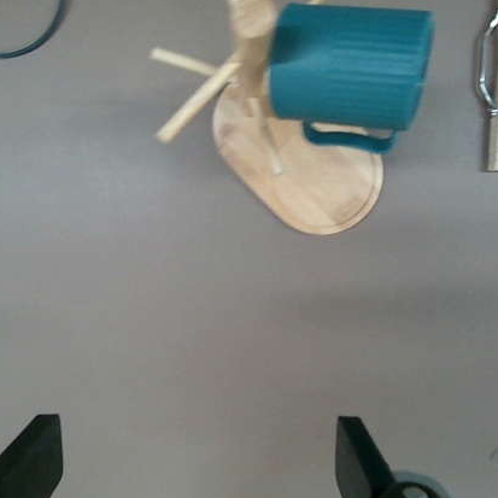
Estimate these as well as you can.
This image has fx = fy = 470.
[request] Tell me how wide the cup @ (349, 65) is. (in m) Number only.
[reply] 0.101
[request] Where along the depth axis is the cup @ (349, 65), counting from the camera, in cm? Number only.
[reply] 29.9
